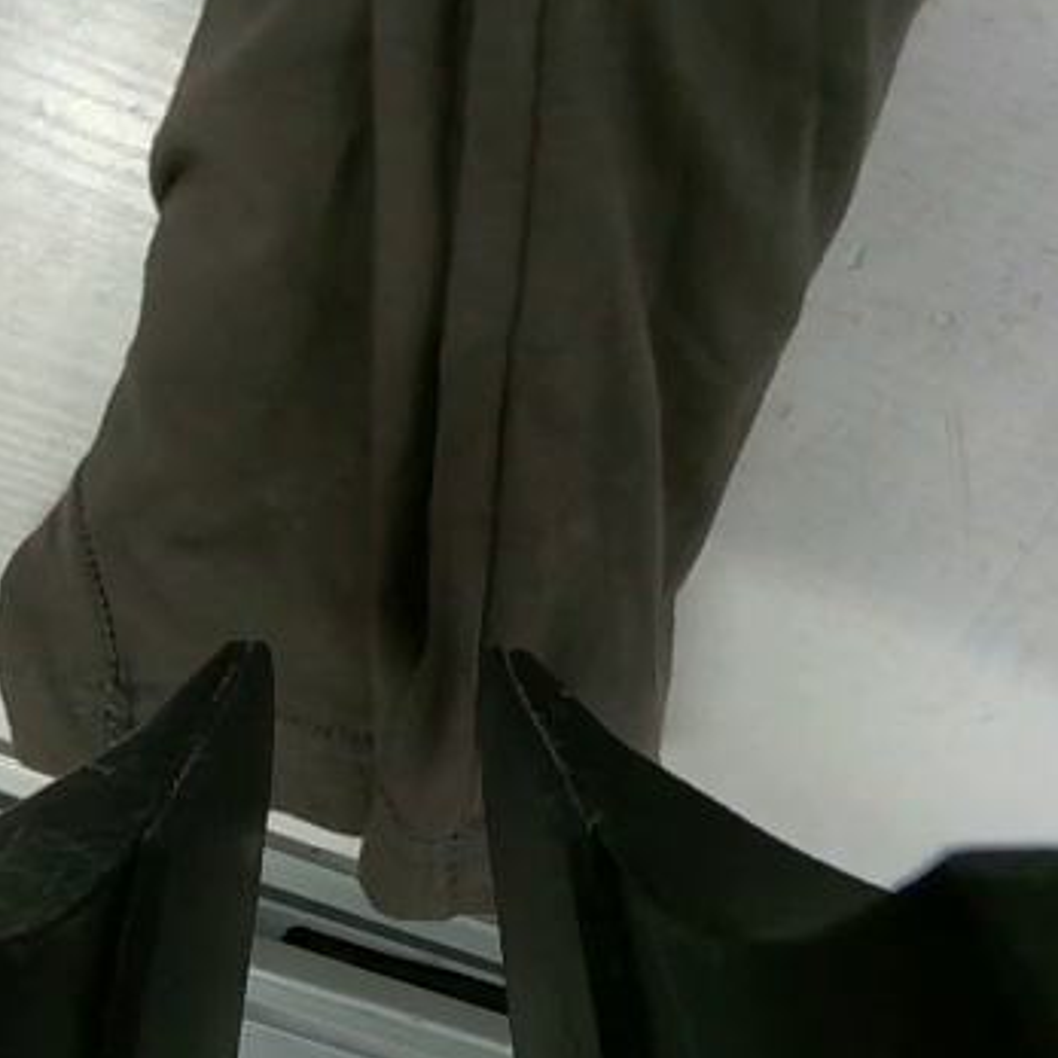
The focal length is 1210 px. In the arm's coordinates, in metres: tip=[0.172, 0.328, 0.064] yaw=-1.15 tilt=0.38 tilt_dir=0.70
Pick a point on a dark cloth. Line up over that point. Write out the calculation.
Dark cloth: pixel (544, 56)
Spot straight below the gripper: (375, 552)
Error right in the picture ≈ 0.020 m
Error up in the picture ≈ 0.066 m
Picture right, in the arm's axes = (cos(yaw), sin(yaw)) = (cos(-1.15), sin(-1.15)) = (0.408, -0.913)
Picture up, in the arm's axes = (-sin(yaw), cos(yaw)) = (0.913, 0.408)
Move = error right × picture right + error up × picture up = 0.020 × (0.408, -0.913) + 0.066 × (0.913, 0.408) = (0.068, 0.009) m
Target = tip + move = (0.172, 0.328) + (0.068, 0.009) = (0.240, 0.337) m
Distance to move = √(0.068² + 0.009²) = 0.069 m
Lined up before moving (within 0.02 m)? 0.069 ≥ 0.02, so no
